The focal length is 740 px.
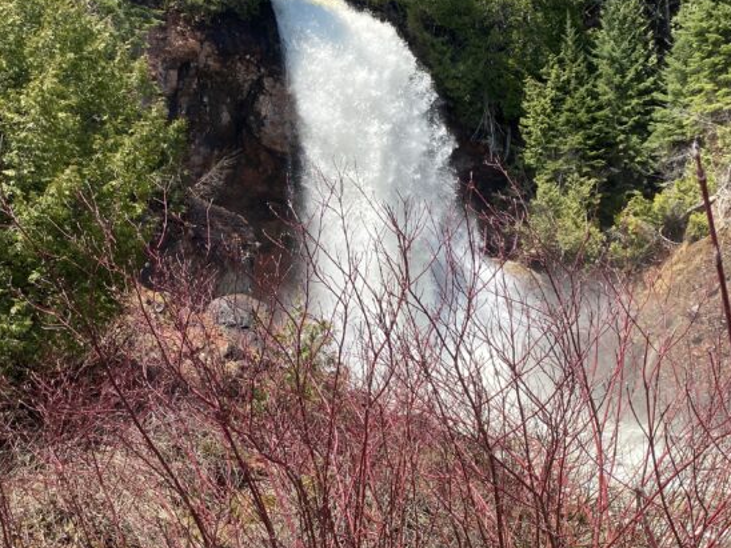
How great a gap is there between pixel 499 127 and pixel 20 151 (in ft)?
64.2

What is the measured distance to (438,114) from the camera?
2412cm

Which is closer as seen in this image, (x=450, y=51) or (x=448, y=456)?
(x=448, y=456)

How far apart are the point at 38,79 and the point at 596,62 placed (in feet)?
63.7

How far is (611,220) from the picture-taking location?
77.4ft

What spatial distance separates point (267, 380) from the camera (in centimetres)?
333

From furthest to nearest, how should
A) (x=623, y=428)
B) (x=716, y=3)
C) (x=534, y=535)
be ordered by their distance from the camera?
(x=716, y=3) > (x=623, y=428) > (x=534, y=535)

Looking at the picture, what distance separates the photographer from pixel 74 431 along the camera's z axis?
5.15 metres

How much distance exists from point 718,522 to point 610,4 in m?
25.0

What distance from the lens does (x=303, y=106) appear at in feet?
71.6

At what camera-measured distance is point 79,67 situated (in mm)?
12438

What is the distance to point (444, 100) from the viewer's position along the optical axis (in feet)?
82.4

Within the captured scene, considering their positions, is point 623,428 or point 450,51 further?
point 450,51

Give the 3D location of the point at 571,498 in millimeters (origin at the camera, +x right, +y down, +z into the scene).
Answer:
(795, 862, 2967)

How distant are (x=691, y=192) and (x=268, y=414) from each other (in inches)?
746

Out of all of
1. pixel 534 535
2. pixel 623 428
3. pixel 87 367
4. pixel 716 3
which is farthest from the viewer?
pixel 716 3

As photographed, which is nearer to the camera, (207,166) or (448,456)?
(448,456)

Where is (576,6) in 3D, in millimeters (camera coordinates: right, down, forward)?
(7636, -9715, 26376)

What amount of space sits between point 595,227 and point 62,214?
16331 millimetres

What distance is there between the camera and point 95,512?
13.2ft

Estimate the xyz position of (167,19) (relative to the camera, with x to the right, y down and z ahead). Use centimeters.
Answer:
(-584, -751, 2104)

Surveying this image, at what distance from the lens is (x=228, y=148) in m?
21.4

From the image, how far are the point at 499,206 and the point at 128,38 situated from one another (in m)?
12.9
